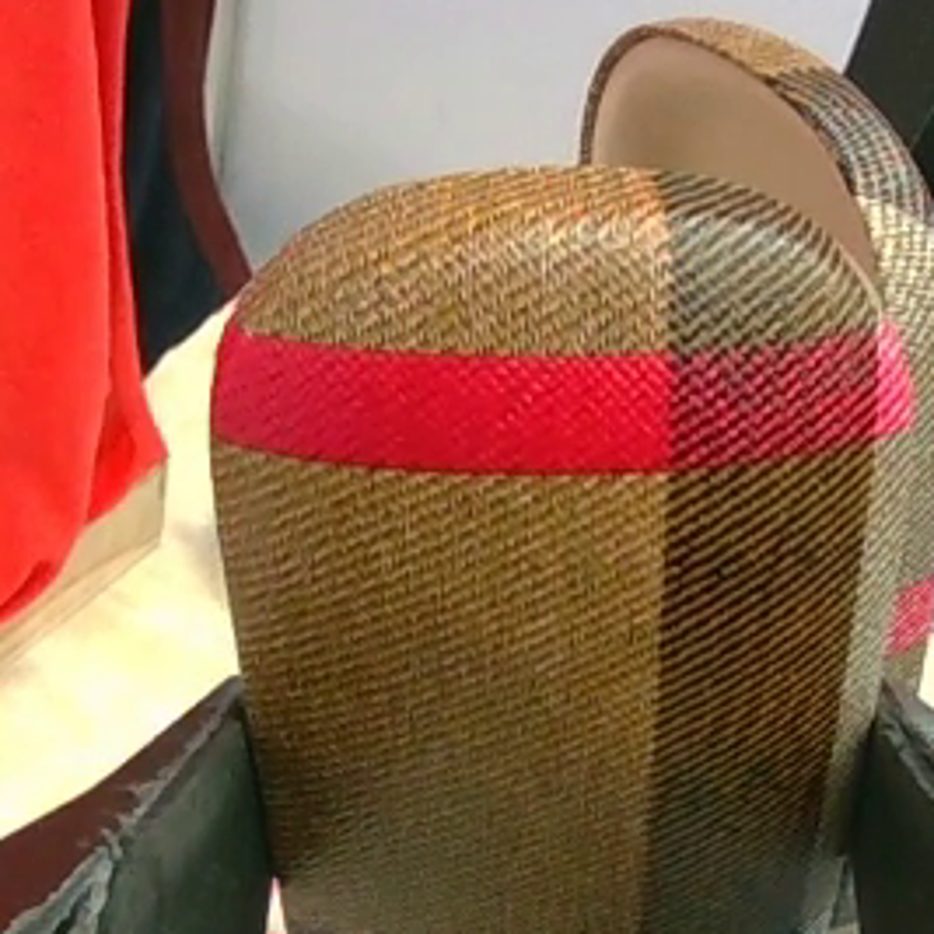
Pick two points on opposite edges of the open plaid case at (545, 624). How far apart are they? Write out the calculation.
Physical span ≈ 6.6 cm
Edges: (236, 624), (928, 624)
Span in pixels = 928 - 236 = 692 px
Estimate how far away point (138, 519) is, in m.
0.674
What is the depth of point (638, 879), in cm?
12.4
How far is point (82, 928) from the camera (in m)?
0.086
